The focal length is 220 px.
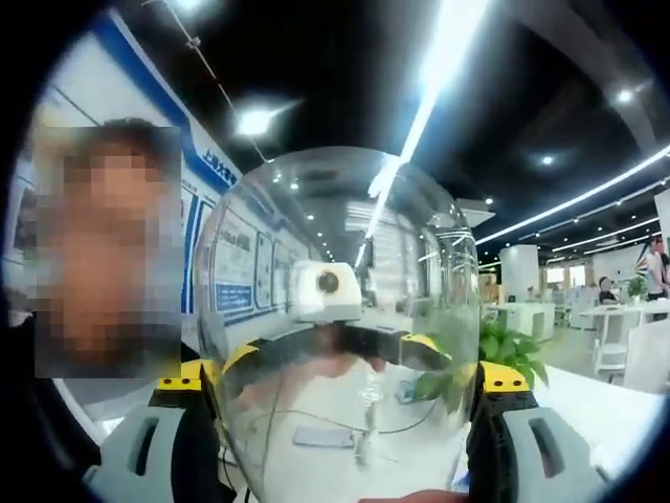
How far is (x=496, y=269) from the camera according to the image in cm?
460.1

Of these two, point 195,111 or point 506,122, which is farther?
point 506,122

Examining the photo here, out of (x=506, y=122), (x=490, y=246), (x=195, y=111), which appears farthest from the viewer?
(x=490, y=246)

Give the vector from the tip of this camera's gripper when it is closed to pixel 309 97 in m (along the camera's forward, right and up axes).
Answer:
(1.606, -0.349, 1.615)

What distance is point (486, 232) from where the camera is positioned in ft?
13.915

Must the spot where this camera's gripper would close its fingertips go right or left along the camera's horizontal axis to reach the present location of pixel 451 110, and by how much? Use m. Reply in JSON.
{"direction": "right", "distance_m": 1.073}

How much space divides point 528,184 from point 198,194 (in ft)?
13.936

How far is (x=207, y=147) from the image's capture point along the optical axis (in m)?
1.638

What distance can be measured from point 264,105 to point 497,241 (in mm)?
5601

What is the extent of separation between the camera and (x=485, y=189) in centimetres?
284.5

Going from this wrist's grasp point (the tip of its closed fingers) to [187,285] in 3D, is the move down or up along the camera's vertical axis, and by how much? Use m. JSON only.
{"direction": "down", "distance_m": 0.182}

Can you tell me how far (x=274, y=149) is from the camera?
2.526 m

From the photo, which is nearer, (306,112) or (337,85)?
(337,85)

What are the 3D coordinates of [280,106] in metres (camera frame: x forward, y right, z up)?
(1.814, -0.654, 1.551)

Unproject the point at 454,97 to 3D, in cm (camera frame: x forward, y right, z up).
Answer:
(150.2, 105.6, 152.3)

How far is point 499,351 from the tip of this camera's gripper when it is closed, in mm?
445

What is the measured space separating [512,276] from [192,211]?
6422 millimetres

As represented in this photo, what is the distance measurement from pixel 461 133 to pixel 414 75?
944mm

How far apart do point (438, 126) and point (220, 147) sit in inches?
91.87

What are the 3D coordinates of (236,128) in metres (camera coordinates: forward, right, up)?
(1.946, -1.201, 1.442)

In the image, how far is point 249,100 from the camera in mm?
1653

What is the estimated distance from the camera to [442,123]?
6.143 feet

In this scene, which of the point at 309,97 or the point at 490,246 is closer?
the point at 309,97

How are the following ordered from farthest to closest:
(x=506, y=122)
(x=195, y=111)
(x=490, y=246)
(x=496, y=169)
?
(x=490, y=246), (x=496, y=169), (x=506, y=122), (x=195, y=111)

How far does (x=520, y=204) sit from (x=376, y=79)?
10.798 ft

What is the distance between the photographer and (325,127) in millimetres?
2163

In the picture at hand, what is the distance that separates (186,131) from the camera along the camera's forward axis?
1.273 m
